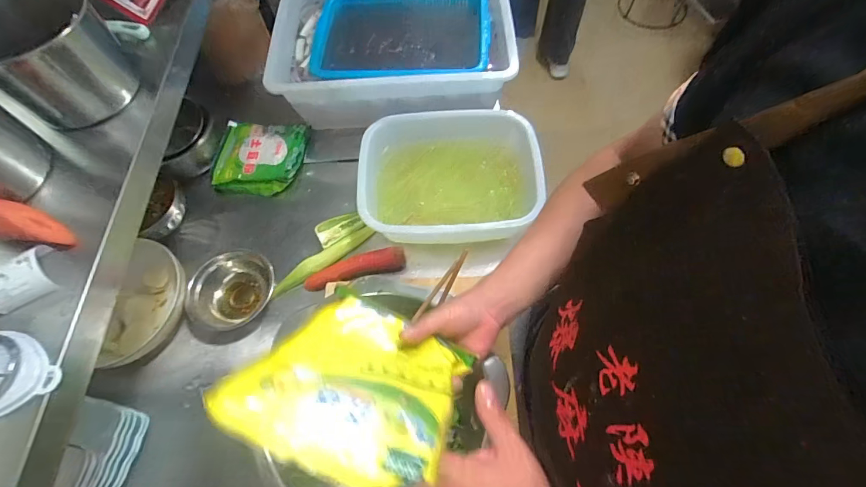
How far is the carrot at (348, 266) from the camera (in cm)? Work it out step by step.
Opposite edges: (304, 282), (405, 258)
Real size ~ 19.3 cm
Size in the image = sqrt((405 - 304)**2 + (282 - 258)**2) = 104 px
Focal length ~ 400 px
Depth = focal length * real size / size in the image = 400 * 19.3 / 104 = 74.2 cm
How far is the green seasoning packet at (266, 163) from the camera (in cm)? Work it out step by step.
Opposite edges: (214, 160), (303, 160)
Real size ~ 19.5 cm
Size in the image = 303 - 214 = 89 px
Depth = focal length * real size / size in the image = 400 * 19.5 / 89 = 87.6 cm
